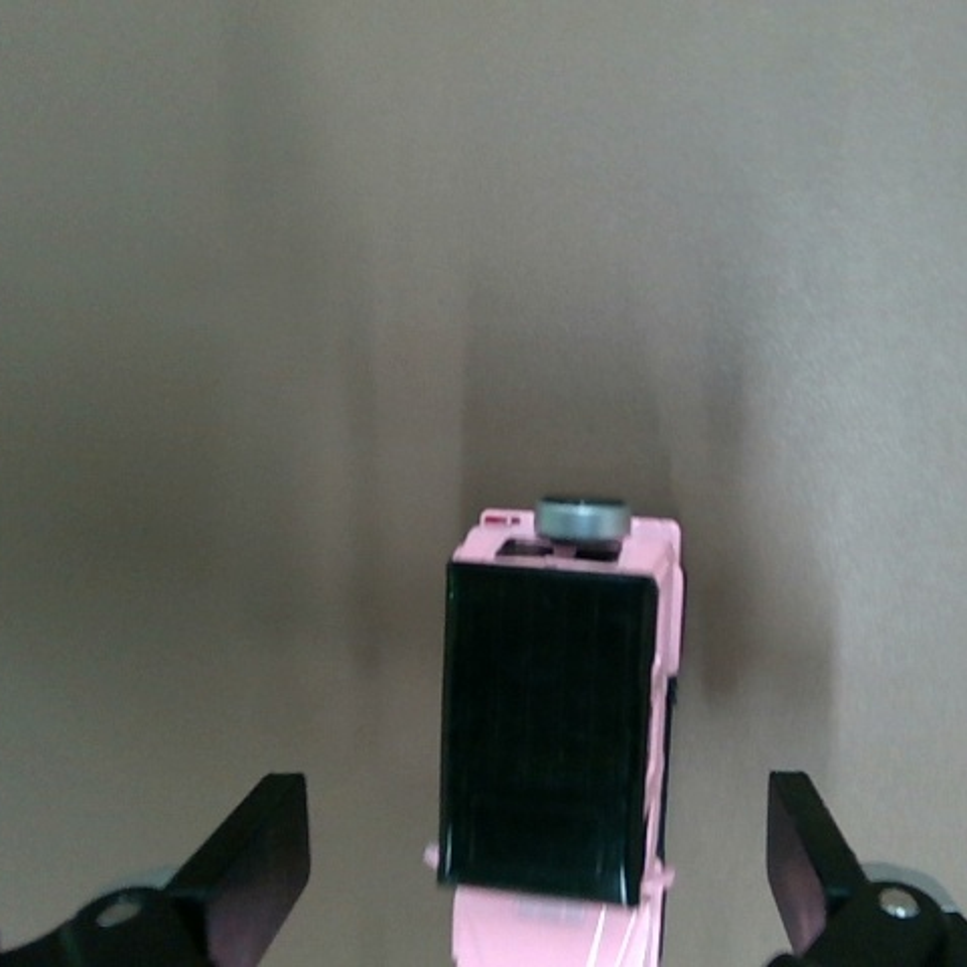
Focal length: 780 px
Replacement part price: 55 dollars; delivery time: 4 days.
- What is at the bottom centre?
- It is a pink toy jeep with a black roof.
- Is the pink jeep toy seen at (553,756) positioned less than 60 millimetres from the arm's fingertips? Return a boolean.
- True
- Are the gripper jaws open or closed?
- The gripper jaws are open.
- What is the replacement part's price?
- 55 dollars
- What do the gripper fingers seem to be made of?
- Probably plastic
